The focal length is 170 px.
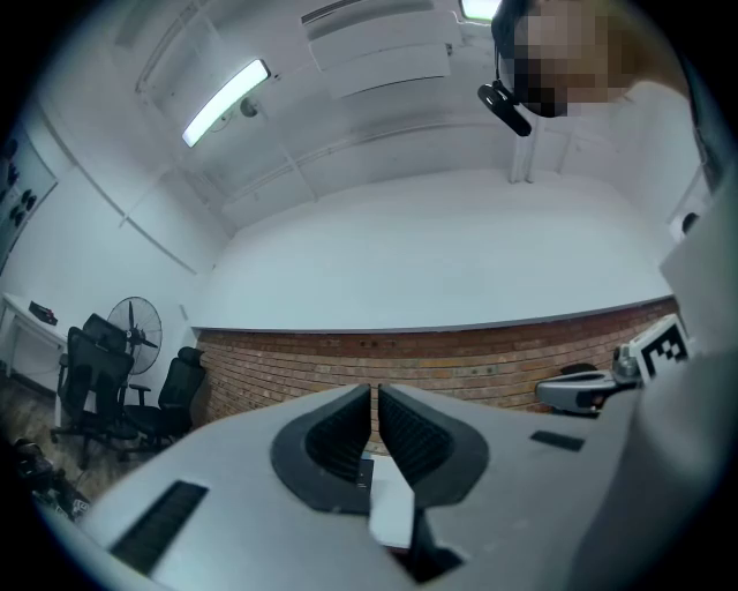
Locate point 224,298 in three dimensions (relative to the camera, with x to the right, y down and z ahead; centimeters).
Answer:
(-162.1, 2.7, 158.9)

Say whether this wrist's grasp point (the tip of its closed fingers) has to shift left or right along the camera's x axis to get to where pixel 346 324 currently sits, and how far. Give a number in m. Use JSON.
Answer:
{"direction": "left", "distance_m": 0.151}

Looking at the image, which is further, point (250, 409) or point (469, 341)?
point (250, 409)

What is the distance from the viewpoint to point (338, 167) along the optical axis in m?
1.619

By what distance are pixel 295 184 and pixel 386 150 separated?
1122 millimetres

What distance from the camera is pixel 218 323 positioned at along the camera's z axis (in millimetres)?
1420

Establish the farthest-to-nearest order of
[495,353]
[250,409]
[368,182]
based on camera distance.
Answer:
1. [368,182]
2. [250,409]
3. [495,353]

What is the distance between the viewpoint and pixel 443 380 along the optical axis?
823 millimetres

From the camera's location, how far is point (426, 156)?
1.410m

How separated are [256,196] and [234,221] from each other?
0.747 m

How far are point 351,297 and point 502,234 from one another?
1.107m

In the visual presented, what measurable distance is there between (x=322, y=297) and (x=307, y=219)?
3.589 ft

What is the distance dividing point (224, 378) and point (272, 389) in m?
0.691

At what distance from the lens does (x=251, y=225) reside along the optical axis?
2284 mm

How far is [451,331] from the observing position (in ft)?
3.058

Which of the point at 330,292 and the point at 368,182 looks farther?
the point at 368,182

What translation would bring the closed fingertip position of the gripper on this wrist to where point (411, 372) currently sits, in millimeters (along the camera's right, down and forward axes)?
(213, 367, 786)

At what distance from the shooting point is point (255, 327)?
1227 millimetres

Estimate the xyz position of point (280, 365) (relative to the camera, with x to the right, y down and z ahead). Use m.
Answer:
(-0.669, 0.516, 1.156)

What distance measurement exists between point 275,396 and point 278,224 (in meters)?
1.917

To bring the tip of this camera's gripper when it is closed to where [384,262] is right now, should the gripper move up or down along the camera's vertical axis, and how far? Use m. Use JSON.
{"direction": "up", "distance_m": 0.277}

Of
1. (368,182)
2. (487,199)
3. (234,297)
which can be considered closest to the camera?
(487,199)

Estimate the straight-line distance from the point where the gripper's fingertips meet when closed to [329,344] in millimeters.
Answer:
1092

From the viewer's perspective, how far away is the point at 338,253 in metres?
1.326

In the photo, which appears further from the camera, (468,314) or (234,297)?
(234,297)

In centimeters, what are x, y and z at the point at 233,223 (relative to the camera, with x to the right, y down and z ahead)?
(-226.2, -119.9, 230.2)

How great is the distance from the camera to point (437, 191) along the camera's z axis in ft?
4.499
